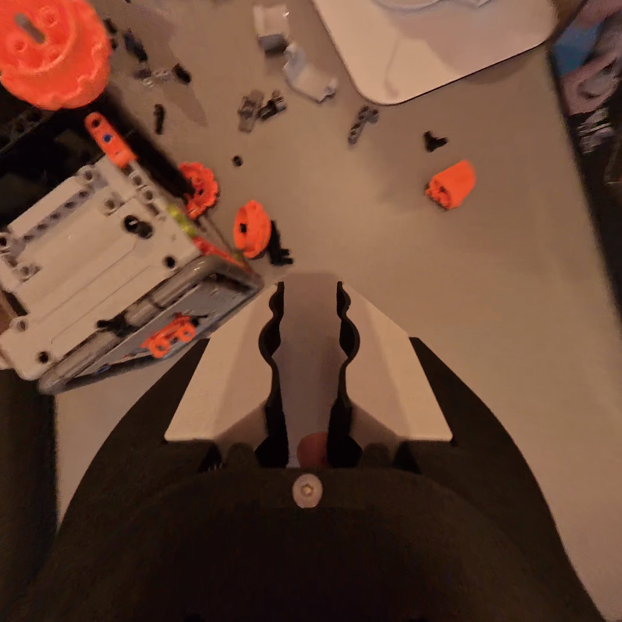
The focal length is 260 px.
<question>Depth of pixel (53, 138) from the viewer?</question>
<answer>About 11.4 cm.</answer>
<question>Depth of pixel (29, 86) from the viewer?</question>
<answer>About 9.0 cm.</answer>
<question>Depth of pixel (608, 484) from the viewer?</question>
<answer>About 16.3 cm.</answer>
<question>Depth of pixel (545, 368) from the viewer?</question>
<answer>About 17.6 cm.</answer>
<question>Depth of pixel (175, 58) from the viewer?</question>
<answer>About 24.0 cm.</answer>
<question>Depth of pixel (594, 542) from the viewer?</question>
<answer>About 16.0 cm.</answer>
